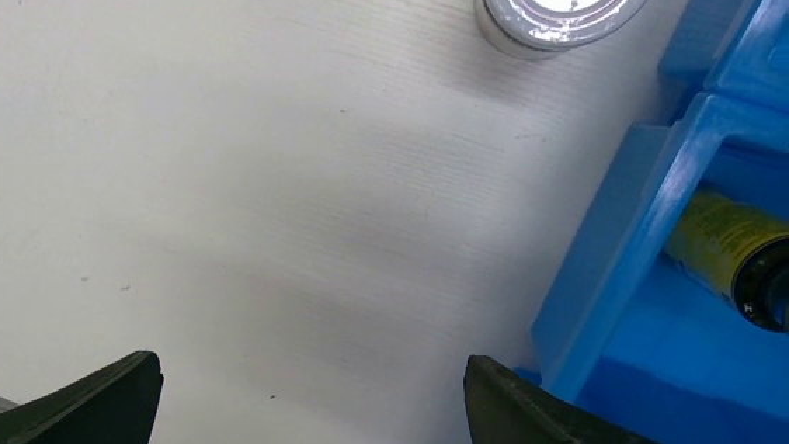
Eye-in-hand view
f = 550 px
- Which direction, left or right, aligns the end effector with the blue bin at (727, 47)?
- Right.
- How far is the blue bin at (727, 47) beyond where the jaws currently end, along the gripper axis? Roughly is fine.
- Approximately 10cm.
